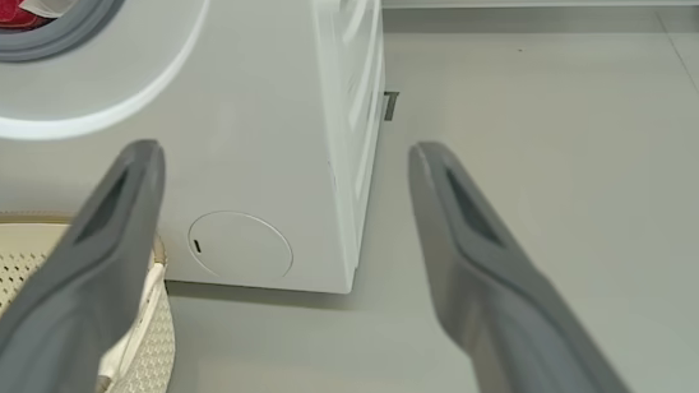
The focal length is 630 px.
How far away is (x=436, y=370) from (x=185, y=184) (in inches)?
11.75

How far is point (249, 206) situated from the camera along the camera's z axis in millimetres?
592

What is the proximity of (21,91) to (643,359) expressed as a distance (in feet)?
2.088

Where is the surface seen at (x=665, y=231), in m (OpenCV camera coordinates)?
(0.349, 0.037, 0.754)

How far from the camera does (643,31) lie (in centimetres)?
112.6

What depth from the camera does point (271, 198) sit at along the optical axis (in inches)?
23.02

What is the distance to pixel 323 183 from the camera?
22.25 inches

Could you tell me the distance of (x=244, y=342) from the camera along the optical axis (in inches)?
25.87

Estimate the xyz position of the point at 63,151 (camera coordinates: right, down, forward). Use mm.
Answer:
(-277, -44, 573)

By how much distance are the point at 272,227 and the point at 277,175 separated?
68mm

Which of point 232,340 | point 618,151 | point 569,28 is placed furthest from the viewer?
point 569,28

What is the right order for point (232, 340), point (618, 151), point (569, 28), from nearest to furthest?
point (232, 340) → point (618, 151) → point (569, 28)

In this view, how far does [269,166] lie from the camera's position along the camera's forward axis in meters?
0.559

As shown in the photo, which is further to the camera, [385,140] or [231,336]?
[385,140]

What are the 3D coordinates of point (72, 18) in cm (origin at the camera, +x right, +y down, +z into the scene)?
(-23.7, -15.3, 50.0)

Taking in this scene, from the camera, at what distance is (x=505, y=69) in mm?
1059

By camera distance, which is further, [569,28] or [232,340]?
[569,28]

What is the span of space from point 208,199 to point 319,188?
11.1cm

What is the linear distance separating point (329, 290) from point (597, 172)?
1.312 ft

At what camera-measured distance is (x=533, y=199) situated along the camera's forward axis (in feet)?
2.657

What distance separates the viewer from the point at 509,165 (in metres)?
0.865

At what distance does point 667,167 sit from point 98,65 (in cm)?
69.9

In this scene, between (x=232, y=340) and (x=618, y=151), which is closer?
(x=232, y=340)
